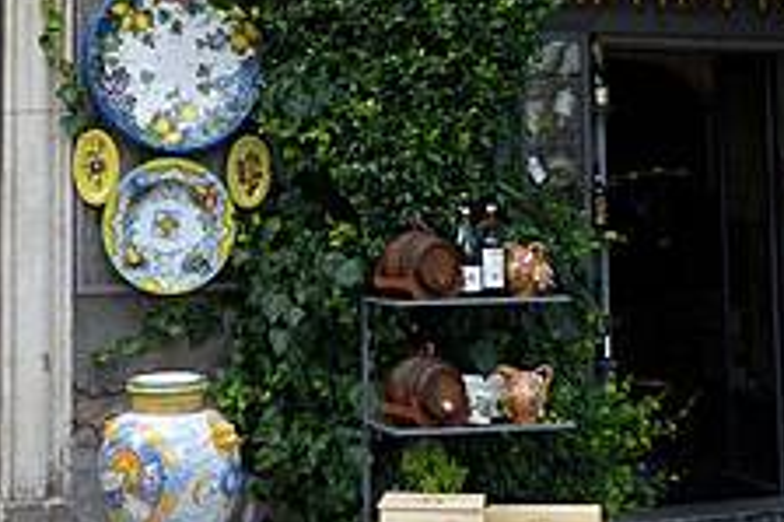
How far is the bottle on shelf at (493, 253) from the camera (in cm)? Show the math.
Edge pixels: (488, 202), (495, 294)
Actual size ≈ 32.0 cm
Apparent size = √((495 − 488)² + (294 − 202)²) = 92 px
Focal length ≈ 1550 px
Distance from the camera = focal length × actual size / apparent size = 1550 × 32.0 / 92 = 539.1 cm
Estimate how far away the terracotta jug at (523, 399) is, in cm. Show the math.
Edge pixels: (523, 367), (523, 425)
Actual size ≈ 19.8 cm
Apparent size = 425 − 367 = 58 px
Distance from the camera = focal length × actual size / apparent size = 1550 × 19.8 / 58 = 529.1 cm
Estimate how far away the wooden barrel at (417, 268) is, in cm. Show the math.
Edge pixels: (373, 268), (462, 268)
Actual size ≈ 29.7 cm
Apparent size = 462 − 373 = 89 px
Distance from the camera = focal length × actual size / apparent size = 1550 × 29.7 / 89 = 517.2 cm
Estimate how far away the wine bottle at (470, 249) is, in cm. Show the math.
Edge pixels: (464, 204), (472, 294)
Actual size ≈ 31.4 cm
Apparent size = √((472 − 464)² + (294 − 204)²) = 90 px
Distance from the camera = focal length × actual size / apparent size = 1550 × 31.4 / 90 = 540.8 cm
